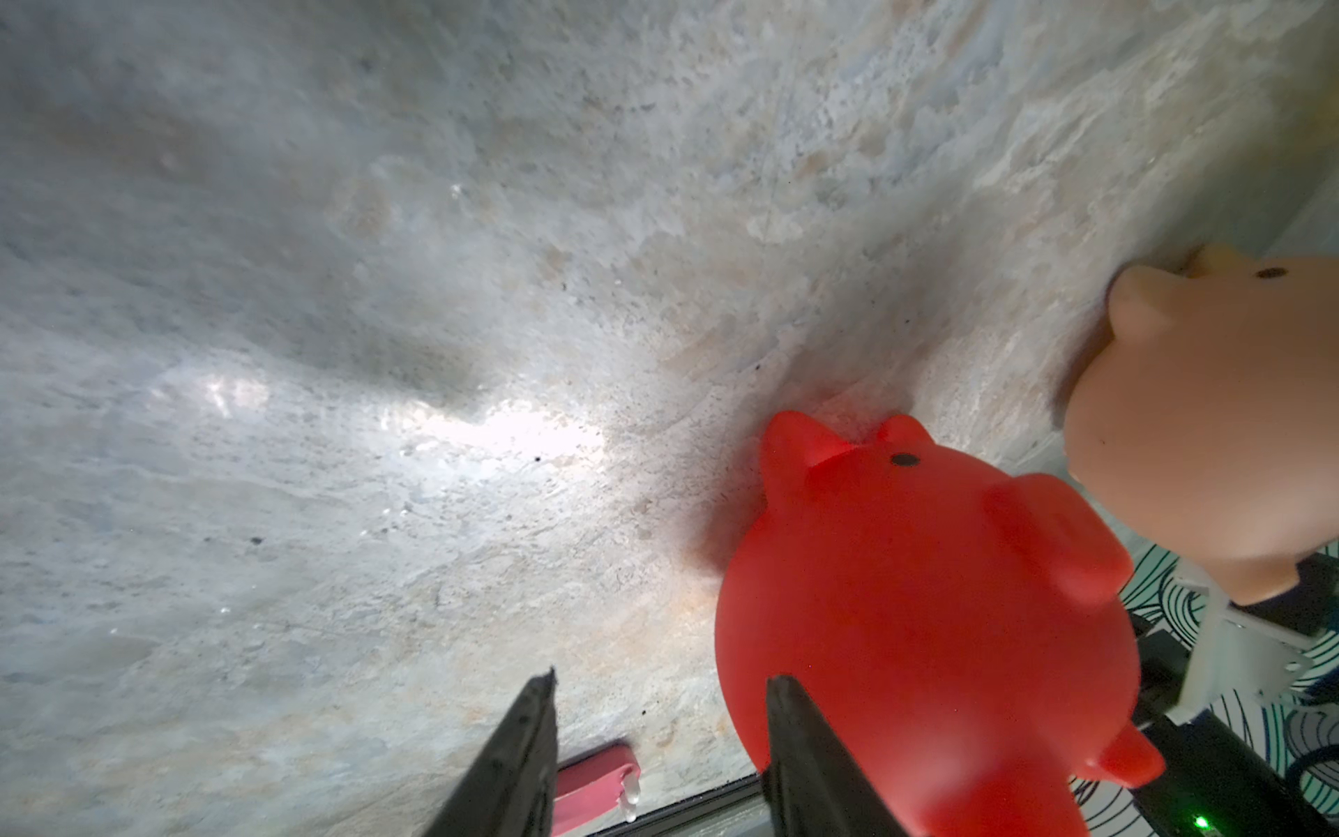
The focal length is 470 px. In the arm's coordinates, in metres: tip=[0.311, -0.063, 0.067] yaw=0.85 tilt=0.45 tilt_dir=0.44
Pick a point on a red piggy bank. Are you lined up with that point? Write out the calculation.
Red piggy bank: pixel (923, 577)
Where the gripper would land: (579, 496)
Error right in the picture ~ 0.067 m
Error up in the picture ~ 0.004 m
Picture right, in the arm's axes = (cos(yaw), sin(yaw)) = (cos(0.85), sin(0.85)) = (0.660, 0.751)
Picture up, in the arm's axes = (-sin(yaw), cos(yaw)) = (-0.751, 0.660)
Move = error right * picture right + error up * picture up = 0.067 * (0.660, 0.751) + 0.004 * (-0.751, 0.660) = (0.041, 0.053) m
Goal = tip + move = (0.311, -0.063) + (0.041, 0.053) = (0.352, -0.010) m
Length of the move = sqrt(0.041**2 + 0.053**2) = 0.067 m
Lined up (within 0.02 m)? 0.067 >= 0.02, so no
